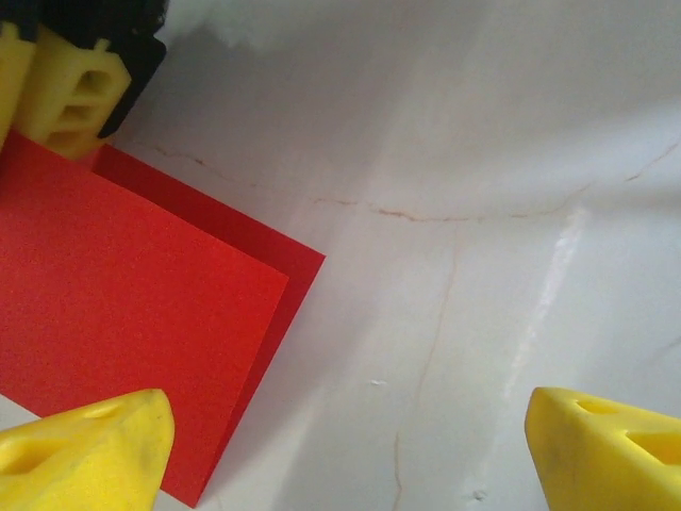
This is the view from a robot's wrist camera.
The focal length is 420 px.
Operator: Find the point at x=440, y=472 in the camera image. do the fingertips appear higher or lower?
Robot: higher
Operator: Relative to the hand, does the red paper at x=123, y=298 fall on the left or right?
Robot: left
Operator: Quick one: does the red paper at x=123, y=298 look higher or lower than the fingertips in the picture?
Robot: higher
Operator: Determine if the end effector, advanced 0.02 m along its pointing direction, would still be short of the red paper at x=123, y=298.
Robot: yes
